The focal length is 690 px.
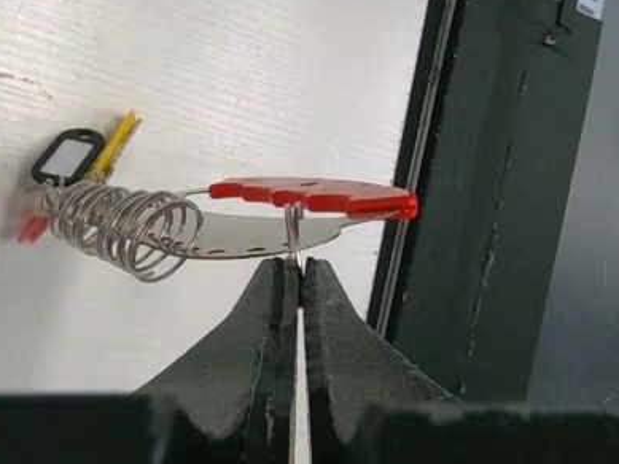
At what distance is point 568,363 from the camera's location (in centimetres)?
52.7

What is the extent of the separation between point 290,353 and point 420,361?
14.69 inches

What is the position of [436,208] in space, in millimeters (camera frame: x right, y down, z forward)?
(82, -15, 447)

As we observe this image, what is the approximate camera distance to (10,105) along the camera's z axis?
12.47 inches

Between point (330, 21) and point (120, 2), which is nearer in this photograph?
point (120, 2)

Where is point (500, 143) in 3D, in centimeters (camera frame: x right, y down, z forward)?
(13.0, -6.0, 46.6)

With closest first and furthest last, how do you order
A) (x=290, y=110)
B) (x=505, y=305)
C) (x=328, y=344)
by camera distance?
(x=328, y=344) < (x=290, y=110) < (x=505, y=305)

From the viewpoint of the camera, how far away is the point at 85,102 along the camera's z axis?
33.2 centimetres

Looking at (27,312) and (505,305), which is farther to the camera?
(505,305)

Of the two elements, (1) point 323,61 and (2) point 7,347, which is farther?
(1) point 323,61

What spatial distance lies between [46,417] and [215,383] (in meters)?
0.05

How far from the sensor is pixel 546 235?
498 mm

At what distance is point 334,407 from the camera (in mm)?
72

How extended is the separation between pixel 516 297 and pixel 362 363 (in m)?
0.42

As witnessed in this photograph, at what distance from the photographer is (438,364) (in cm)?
46.2

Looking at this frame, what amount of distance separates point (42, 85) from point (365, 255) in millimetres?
207

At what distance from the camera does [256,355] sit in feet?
0.30

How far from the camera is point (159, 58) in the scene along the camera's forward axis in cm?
34.7

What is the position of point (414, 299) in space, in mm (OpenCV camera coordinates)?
(67, 43, 448)

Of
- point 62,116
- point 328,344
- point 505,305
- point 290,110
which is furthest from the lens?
point 505,305

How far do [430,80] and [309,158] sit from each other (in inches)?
4.05

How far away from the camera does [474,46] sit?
0.45m

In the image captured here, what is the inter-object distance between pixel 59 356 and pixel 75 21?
0.537ft
